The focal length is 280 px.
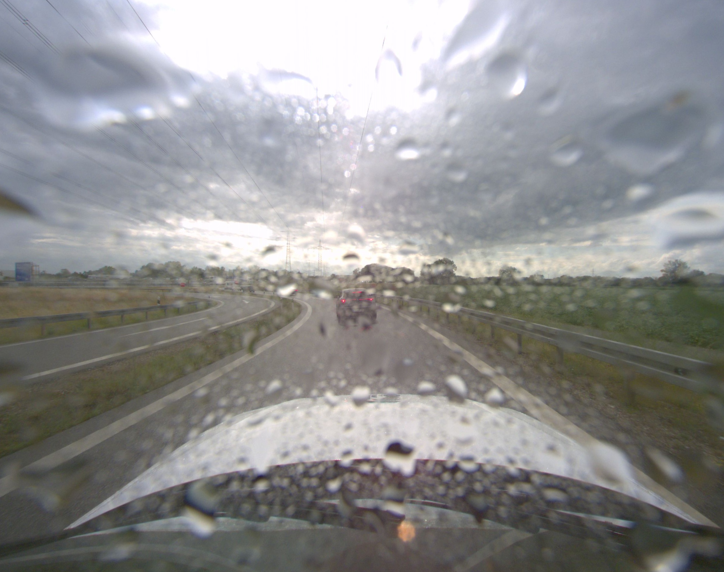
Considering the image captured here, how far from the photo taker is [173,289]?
48.9 metres

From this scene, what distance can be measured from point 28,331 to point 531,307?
110 ft

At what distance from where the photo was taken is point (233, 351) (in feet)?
24.9

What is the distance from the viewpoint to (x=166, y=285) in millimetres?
48329

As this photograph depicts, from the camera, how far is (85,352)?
297 inches

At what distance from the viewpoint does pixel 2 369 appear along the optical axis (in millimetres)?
6026

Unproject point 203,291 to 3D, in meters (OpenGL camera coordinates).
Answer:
(-27.55, -0.94, -50.98)

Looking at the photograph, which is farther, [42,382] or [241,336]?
[241,336]

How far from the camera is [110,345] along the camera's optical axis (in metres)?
8.47

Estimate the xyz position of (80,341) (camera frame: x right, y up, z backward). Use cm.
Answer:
(-919, -179, -970)

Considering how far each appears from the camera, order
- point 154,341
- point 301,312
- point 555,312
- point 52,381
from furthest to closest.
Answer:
point 555,312, point 301,312, point 154,341, point 52,381

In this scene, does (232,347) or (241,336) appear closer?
(232,347)

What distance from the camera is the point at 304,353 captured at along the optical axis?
6.95 metres

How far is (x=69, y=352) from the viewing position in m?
7.75

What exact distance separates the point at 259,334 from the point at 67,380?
529 centimetres

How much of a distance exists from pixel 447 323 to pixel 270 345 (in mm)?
6512

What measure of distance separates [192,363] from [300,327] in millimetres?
5465

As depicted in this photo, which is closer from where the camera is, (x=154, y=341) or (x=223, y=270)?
(x=154, y=341)

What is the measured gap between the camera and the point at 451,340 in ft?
24.5

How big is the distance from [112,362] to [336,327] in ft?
22.9

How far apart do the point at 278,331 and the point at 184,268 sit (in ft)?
155

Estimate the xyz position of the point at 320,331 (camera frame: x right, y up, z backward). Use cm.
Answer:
(-148, -164, -1041)

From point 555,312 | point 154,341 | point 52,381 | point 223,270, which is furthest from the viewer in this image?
point 223,270
